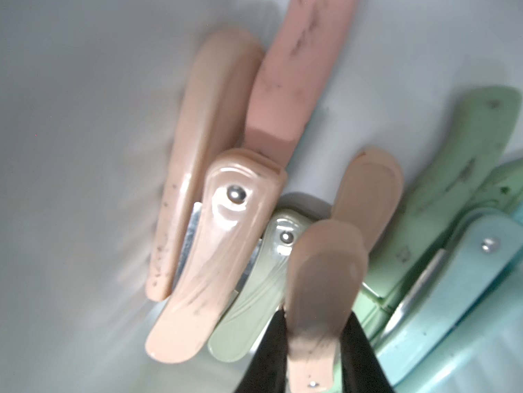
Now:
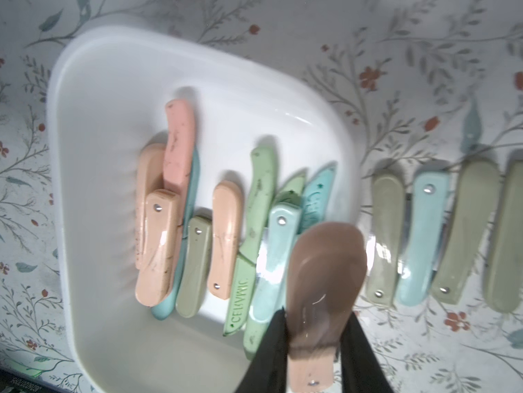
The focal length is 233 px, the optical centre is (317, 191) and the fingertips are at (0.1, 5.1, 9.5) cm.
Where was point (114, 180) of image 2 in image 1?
[136, 115]
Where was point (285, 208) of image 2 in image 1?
[503, 222]
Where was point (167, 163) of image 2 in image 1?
[269, 86]
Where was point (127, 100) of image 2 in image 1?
out of view
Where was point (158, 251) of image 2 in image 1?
[216, 280]
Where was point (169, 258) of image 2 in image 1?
[232, 291]
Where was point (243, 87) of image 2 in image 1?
out of view
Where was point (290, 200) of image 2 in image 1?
[496, 205]
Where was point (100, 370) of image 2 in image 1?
out of view
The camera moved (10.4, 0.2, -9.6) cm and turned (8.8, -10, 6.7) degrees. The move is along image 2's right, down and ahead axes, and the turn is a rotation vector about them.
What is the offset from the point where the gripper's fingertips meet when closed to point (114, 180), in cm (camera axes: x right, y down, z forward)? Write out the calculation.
Same point in image 1: (136, 115)
Lens distortion: small
Corrected for the turn = (136, 115) rotated by (-8.8, 10, -6.7) degrees = (193, 175)
Parallax in x = 193 - 114 = 79 px
Pixels from centre = 193 - 317 = -124 px
Depth = (focal length * move right - pixels from centre * move ahead) / parallax = (233 * 10.4 - (-124) * (-9.6)) / 79 = (2423.2 - 1190.4) / 79 = 1232.8 / 79 = 15.6 cm
Right of the camera = (x - centre x) * depth / focal length = (114 - 317) * 15.6 / 233 = -13.6 cm
Down from the camera = (y - centre y) * depth / focal length = (180 - 191) * 15.6 / 233 = -0.7 cm
From the fingertips = (right, down, depth) - fingertips = (-13.6, -0.7, 15.6) - (0.1, 5.1, 9.5) = (-13.7, -5.8, 6.1) cm
Between the fingers? no
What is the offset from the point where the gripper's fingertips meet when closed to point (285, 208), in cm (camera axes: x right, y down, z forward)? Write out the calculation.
Same point in image 1: (503, 222)
Lens distortion: small
Corrected for the turn = (503, 222) rotated by (-8.8, 10, -6.7) degrees = (594, 239)
Parallax in x = 594 - 285 = 309 px
Pixels from centre = 594 - 317 = 277 px
Depth = (focal length * move right - pixels from centre * move ahead) / parallax = (233 * 10.4 - 277 * (-9.6)) / 309 = (2423.2 - (-2659.2)) / 309 = 5082.4 / 309 = 16.4 cm
Right of the camera = (x - centre x) * depth / focal length = (285 - 317) * 16.4 / 233 = -2.3 cm
Down from the camera = (y - centre y) * depth / focal length = (208 - 191) * 16.4 / 233 = 1.2 cm
From the fingertips = (right, down, depth) - fingertips = (-2.3, 1.2, 16.4) - (0.1, 5.1, 9.5) = (-2.4, -3.9, 6.9) cm
Between the fingers? no
